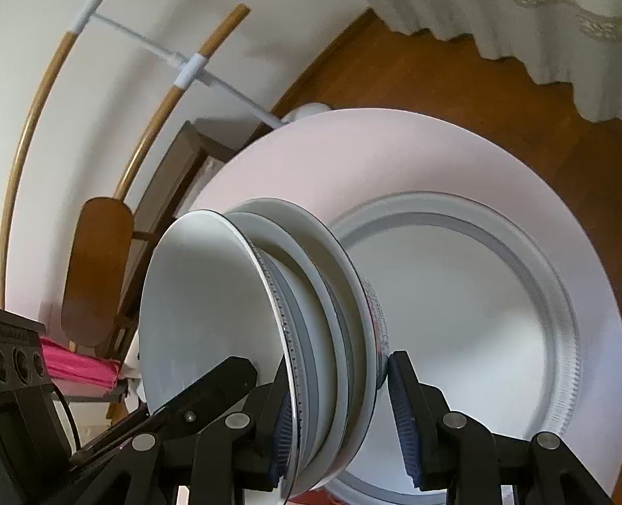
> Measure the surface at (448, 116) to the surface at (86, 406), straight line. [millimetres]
3434
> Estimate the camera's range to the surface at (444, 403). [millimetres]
80
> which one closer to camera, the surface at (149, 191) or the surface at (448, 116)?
surface at (448, 116)
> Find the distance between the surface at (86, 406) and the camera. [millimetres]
2188
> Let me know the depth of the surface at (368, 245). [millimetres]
213
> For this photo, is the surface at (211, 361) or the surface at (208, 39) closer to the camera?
surface at (211, 361)
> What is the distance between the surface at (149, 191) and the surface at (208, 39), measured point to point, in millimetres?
794
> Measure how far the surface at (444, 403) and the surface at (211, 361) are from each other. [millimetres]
121
